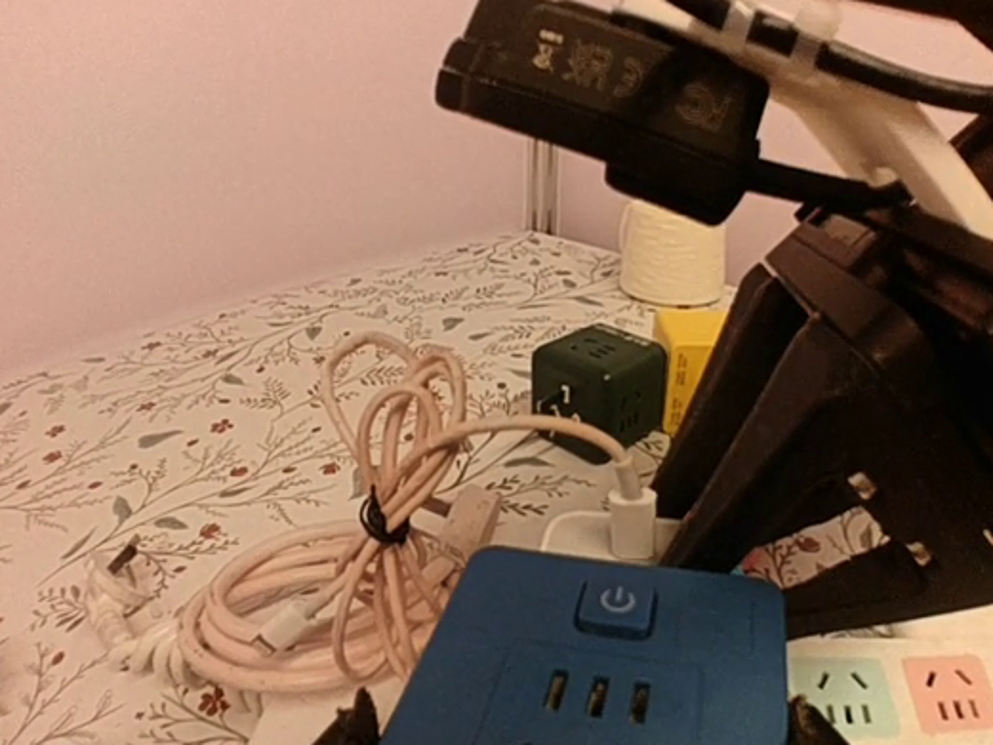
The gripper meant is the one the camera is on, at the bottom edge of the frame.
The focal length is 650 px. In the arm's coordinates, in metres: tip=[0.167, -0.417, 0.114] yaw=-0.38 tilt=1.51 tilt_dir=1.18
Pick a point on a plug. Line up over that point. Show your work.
Plug: pixel (589, 719)
Where the gripper would land: (576, 742)
Offset right in the image ≈ 0.002 m
Offset up in the image ≈ -0.001 m
Image right, in the arm's axes = (cos(yaw), sin(yaw)) = (cos(-0.38), sin(-0.38)) = (0.929, -0.371)
Image up, in the arm's axes = (-sin(yaw), cos(yaw)) = (0.371, 0.929)
Move = offset right * image right + offset up * image up = 0.002 * (0.929, -0.371) + (-0.001) * (0.371, 0.929) = (0.001, -0.002) m
Goal = tip + move = (0.167, -0.417) + (0.001, -0.002) = (0.168, -0.419) m
Length of the move = sqrt(0.001^2 + (-0.002)^2) = 0.002 m
Lined up before the move (within 0.02 m)? 0.002 < 0.02, so yes
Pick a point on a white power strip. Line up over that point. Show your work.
White power strip: pixel (992, 732)
Where the gripper would land: (576, 742)
Offset right in the image ≈ 0.142 m
Offset up in the image ≈ 0.037 m
Image right, in the arm's axes = (cos(yaw), sin(yaw)) = (cos(-0.38), sin(-0.38)) = (0.929, -0.371)
Image up, in the arm's axes = (-sin(yaw), cos(yaw)) = (0.371, 0.929)
Move = offset right * image right + offset up * image up = 0.142 * (0.929, -0.371) + 0.037 * (0.371, 0.929) = (0.146, -0.018) m
Goal = tip + move = (0.167, -0.417) + (0.146, -0.018) = (0.313, -0.435) m
Length of the move = sqrt(0.146^2 + (-0.018)^2) = 0.147 m
Lined up before the move (within 0.02 m)? 0.147 >= 0.02, so no
